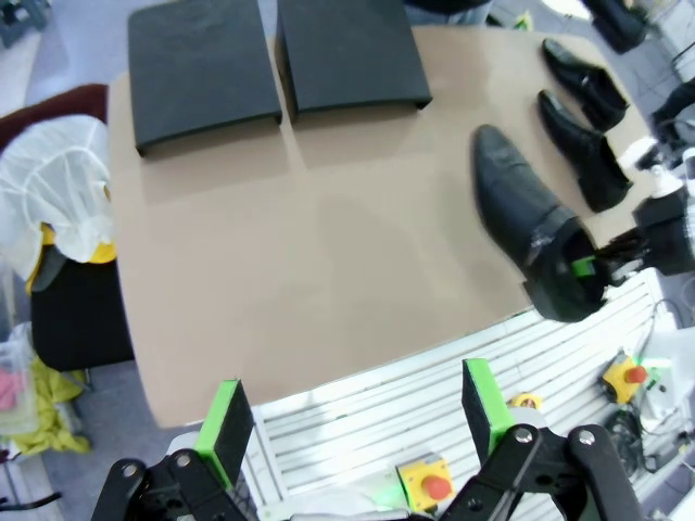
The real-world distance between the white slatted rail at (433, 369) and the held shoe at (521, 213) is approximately thirty-four centimetres.
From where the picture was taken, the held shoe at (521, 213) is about forty-three centimetres away.
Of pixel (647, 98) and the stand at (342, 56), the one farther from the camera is pixel (647, 98).
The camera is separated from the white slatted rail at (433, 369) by sixty-seven centimetres.
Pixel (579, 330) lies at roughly seventy-four centimetres from the camera.
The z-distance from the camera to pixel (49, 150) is seventy-one centimetres.
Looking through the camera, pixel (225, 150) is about fifty-six centimetres away.
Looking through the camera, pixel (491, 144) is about forty-seven centimetres away.
